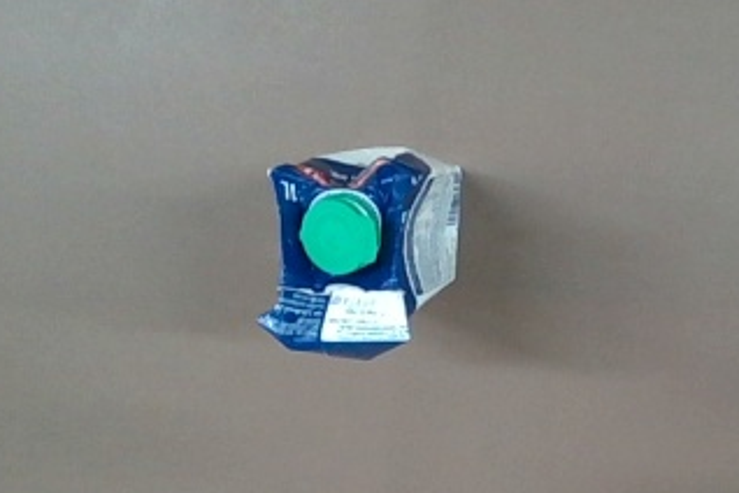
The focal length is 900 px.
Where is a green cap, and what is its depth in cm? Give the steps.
Position in the image: (340, 222)
Endpoints: (340, 191), (340, 275)
Size in the image = 275 - 191 = 84 px
Real size ≈ 3.3 cm
Depth = focal length * real size / size in the image = 900 * 3.3 / 84 = 35.4 cm
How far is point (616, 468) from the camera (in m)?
0.586
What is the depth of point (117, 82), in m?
0.543
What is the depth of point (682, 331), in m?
0.563
